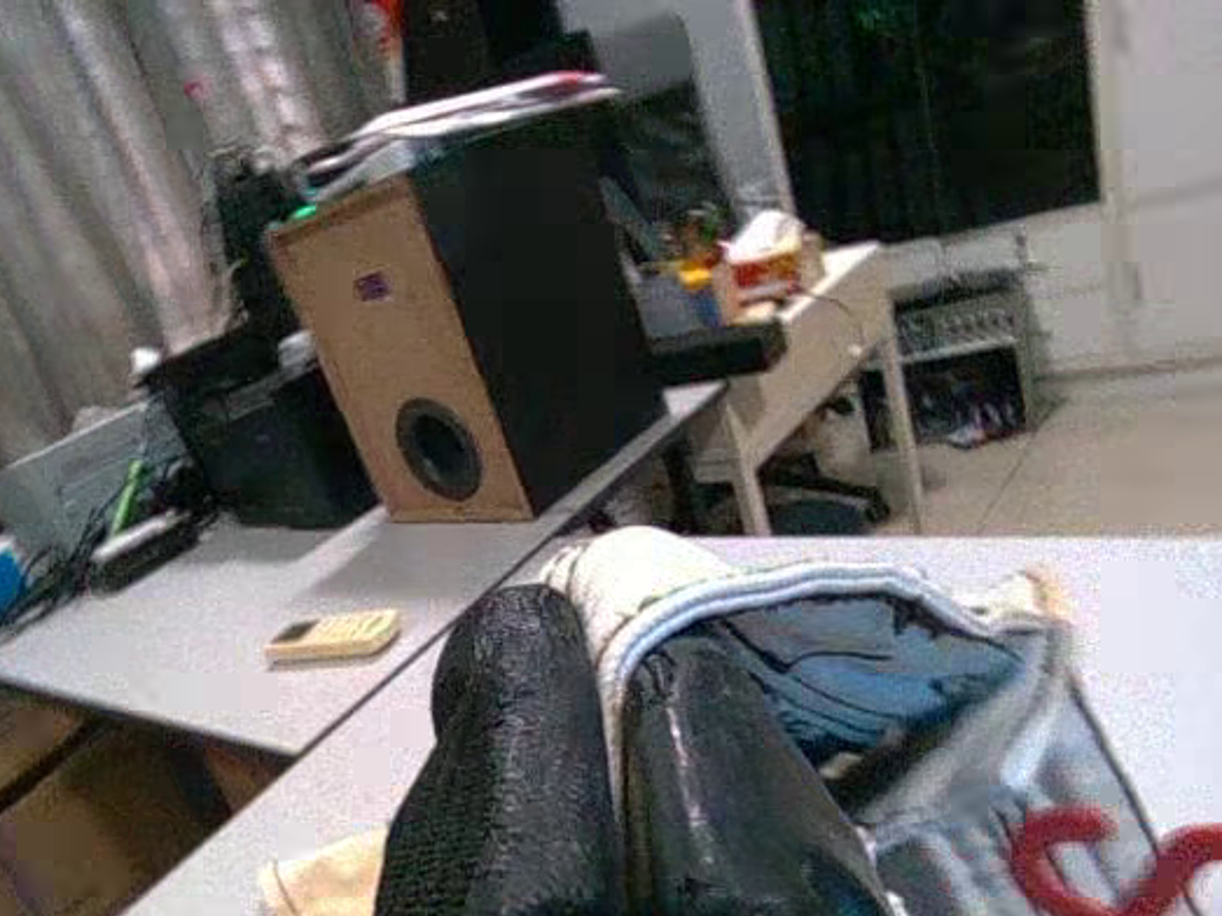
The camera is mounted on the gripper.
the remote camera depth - 78.3 centimetres
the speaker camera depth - 83.7 centimetres
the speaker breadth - 30.7 centimetres
